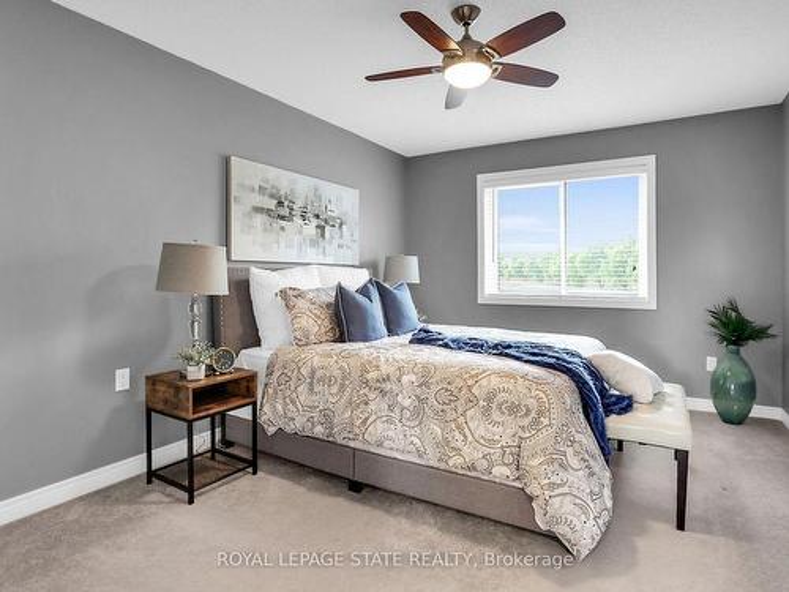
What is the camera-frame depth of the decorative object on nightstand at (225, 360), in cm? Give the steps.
Edges: (223, 346), (223, 373)
Real span across the view ≈ 16.0 cm
Span in the image = 373 - 346 = 27 px
Focal length ≈ 470 px
Depth = focal length × real span / span in the image = 470 × 16.0 / 27 = 278.5 cm
